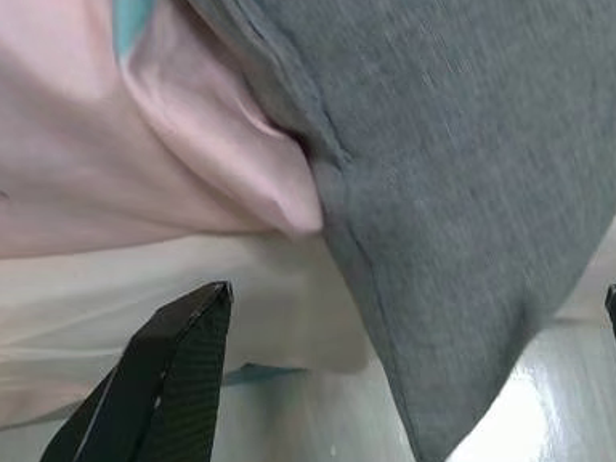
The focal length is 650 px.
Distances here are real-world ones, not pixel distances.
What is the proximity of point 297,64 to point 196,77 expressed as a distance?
0.05 m

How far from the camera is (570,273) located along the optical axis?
16.8cm

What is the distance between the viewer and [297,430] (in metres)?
0.71

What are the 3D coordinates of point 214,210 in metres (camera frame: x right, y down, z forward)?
(-0.036, -0.008, 0.248)

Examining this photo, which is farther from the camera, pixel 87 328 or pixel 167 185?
pixel 87 328

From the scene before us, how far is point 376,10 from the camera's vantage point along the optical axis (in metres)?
0.14

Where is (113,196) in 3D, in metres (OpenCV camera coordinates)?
(-0.072, -0.013, 0.245)

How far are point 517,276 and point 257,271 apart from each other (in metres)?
0.15

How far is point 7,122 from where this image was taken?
22.0cm

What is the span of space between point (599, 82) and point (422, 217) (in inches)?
2.20

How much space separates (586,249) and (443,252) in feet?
0.15

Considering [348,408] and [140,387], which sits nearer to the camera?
[140,387]

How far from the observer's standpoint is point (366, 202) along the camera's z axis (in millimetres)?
158

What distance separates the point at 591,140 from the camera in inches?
6.11

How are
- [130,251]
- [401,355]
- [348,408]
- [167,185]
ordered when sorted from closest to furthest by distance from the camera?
[401,355]
[167,185]
[130,251]
[348,408]

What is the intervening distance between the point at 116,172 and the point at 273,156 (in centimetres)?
7.5

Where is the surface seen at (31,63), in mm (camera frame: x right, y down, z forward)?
(-85, -52, 204)

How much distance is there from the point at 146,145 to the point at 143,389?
149mm

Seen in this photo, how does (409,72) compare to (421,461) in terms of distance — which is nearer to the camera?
(409,72)

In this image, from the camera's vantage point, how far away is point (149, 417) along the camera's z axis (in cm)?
7.6

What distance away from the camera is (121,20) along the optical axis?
0.18m

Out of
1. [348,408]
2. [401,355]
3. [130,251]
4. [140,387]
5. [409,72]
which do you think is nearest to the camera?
[140,387]

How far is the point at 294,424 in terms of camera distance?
28.13 inches
